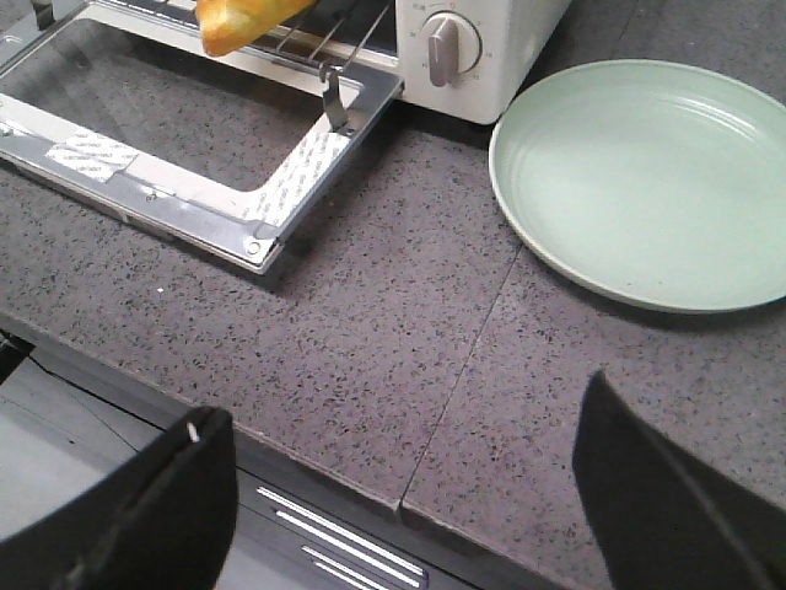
Operator: Taking the bread located at 230,23 as the starting point, is the plate located at 640,169 up or down in the frame?
Robot: down
Operator: The bread located at 230,23 stays put; if you carried the plate located at 640,169 there, would you move it right or left across the image?
Robot: left
